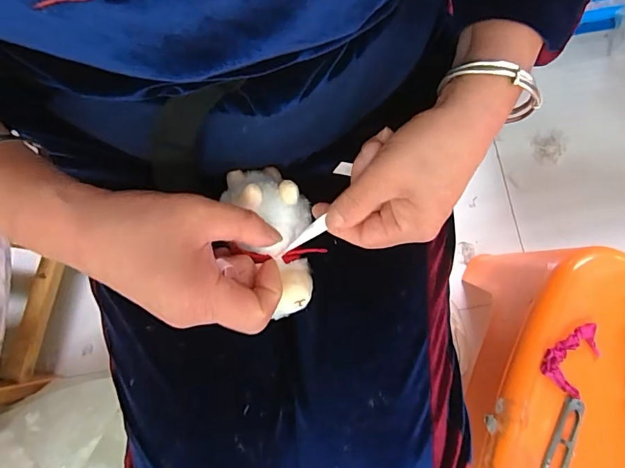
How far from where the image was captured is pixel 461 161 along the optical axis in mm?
256

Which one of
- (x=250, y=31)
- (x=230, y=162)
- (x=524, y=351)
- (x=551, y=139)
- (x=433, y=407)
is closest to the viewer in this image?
(x=250, y=31)

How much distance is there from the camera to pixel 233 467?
0.934 ft

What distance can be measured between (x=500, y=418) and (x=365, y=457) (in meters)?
0.19

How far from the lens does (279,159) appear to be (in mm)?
352

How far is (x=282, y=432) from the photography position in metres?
0.31

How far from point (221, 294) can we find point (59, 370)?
64.2 centimetres

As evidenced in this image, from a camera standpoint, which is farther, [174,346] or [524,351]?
[524,351]

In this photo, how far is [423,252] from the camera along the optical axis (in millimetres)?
317

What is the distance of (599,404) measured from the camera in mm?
406

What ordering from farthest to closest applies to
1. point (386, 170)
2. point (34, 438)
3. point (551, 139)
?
point (551, 139), point (34, 438), point (386, 170)

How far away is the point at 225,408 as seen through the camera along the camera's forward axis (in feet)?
0.97

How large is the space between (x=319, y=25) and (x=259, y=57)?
0.127 ft

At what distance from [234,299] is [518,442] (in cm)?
30.0

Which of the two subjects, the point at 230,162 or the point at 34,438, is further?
the point at 34,438

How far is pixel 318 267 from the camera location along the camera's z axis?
0.33 meters

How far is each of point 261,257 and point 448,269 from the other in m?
0.15

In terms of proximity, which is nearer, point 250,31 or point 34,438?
point 250,31

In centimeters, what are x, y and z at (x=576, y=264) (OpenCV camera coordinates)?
(27.9, 3.2, 42.9)

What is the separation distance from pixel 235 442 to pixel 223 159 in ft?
0.65

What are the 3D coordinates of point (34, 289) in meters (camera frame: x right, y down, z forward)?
(-0.421, 0.084, 0.714)

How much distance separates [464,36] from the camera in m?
0.30

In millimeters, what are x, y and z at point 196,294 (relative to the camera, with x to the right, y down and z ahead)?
(-64, 34, 254)
